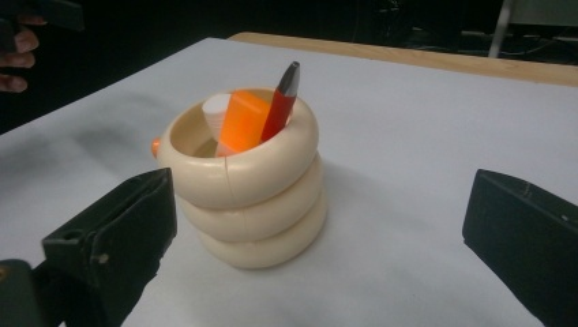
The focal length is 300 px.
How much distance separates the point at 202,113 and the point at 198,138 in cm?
1.8

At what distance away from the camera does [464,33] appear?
6.144 ft

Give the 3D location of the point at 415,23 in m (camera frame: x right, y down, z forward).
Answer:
(0.831, -0.916, 1.934)

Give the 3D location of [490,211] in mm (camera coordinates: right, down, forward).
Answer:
(52, 13, 76)

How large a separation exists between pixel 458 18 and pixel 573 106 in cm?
151.6

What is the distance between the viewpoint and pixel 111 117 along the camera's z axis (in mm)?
435

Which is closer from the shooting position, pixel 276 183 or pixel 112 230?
pixel 112 230

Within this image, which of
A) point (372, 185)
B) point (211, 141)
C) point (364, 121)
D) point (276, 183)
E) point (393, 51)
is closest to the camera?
point (276, 183)

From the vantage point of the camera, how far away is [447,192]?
23.5 centimetres

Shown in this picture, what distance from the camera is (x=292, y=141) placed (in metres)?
0.16

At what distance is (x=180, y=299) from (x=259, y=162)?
4.88 inches

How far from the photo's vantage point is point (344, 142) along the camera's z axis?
0.997ft

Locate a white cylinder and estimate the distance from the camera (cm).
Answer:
(218, 108), 19.4 cm

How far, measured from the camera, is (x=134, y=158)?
34.6 centimetres

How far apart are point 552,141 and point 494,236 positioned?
0.26 meters

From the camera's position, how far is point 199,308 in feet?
0.65

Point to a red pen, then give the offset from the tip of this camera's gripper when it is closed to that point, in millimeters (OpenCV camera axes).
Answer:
(281,102), offset (-12, -36, 35)

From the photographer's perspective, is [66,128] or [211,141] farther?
[66,128]

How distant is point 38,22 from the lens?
30.1 centimetres
